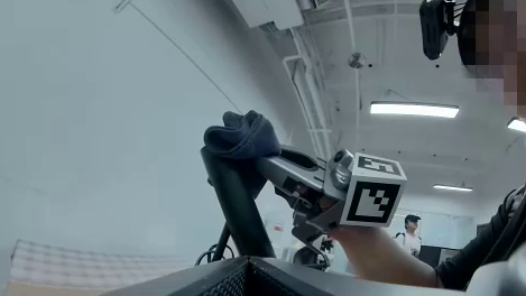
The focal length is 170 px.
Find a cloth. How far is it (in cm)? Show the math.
Pixel: (239, 133)
Endpoints: (204, 137), (275, 134)
Apparent span = √((275 − 204)² + (137 − 134)²) = 71 px
Real span ≈ 8.8 cm
Distance = focal length × real span / apparent span = 170 × 8.8 / 71 = 21.1 cm
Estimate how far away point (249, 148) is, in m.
0.200
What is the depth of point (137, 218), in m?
0.921
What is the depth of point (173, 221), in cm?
114.3
